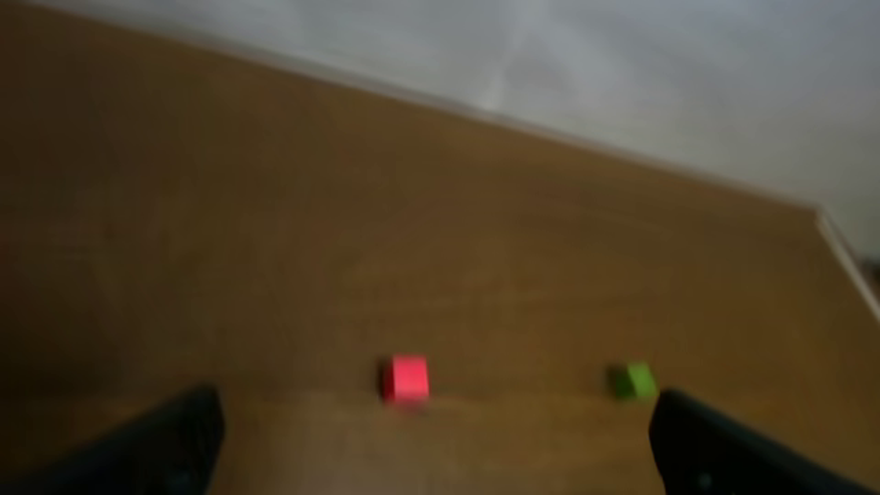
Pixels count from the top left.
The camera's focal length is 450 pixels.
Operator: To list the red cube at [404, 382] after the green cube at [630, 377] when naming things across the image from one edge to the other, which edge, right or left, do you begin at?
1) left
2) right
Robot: 2
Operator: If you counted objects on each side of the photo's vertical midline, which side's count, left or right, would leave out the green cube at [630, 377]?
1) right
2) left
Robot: 2
